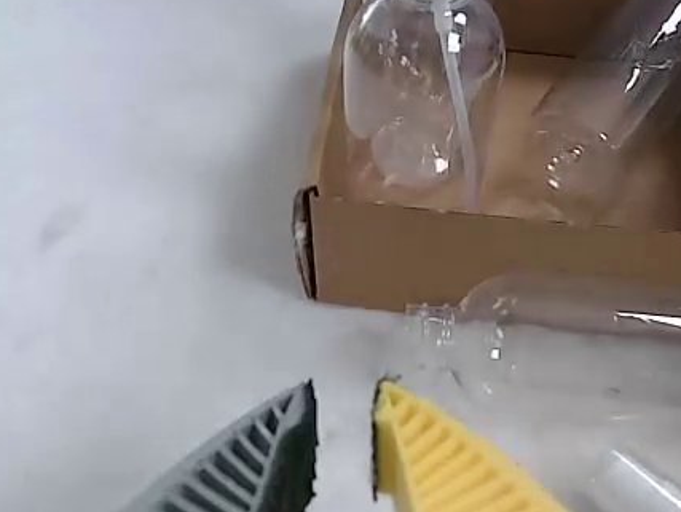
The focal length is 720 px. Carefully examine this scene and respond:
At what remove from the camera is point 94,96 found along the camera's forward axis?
0.357m

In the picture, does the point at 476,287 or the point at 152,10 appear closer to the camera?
the point at 476,287

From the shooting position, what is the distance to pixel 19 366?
0.262 metres

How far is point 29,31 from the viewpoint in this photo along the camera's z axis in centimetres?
39.3

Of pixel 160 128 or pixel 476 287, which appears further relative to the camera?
pixel 160 128

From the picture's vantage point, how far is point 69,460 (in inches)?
9.35

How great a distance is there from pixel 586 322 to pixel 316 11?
0.772 feet

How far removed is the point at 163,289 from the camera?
281 millimetres

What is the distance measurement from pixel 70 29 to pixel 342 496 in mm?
296

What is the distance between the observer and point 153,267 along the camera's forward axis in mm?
289

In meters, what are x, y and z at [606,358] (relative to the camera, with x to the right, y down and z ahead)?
(0.094, 0.036, 0.250)

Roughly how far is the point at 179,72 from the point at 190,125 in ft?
0.136

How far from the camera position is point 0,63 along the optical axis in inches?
14.81

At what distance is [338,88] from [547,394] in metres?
0.132

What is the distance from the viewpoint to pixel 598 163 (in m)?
0.311

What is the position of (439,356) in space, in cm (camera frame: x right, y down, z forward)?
(3.5, 3.6, 25.3)

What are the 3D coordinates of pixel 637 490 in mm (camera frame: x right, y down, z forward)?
(86, 68, 207)

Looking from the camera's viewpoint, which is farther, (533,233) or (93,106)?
(93,106)

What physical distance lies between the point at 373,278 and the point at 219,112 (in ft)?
0.449

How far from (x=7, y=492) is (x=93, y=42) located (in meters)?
0.243

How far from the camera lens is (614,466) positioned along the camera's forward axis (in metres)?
0.215
